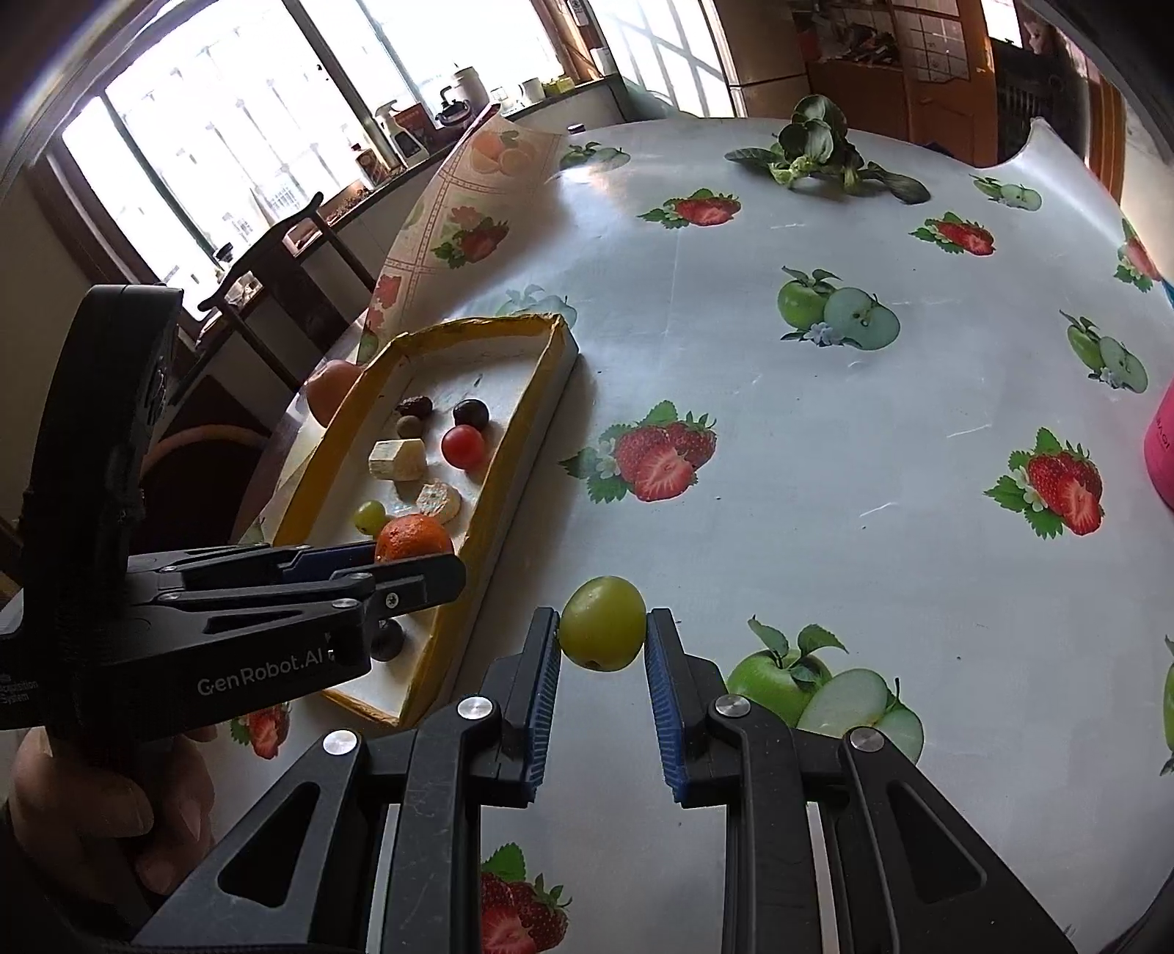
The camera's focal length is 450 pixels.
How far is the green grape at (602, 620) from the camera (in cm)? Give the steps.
Real span ~ 2.6 cm
Endpoints: (600, 672), (605, 576)
Span in pixels = sqrt((605 - 600)**2 + (672 - 576)**2) = 96 px
Distance = focal length * real span / span in pixels = 450 * 2.6 / 96 = 12.2 cm
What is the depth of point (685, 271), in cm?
32.3
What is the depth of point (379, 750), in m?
0.067
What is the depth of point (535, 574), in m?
0.246
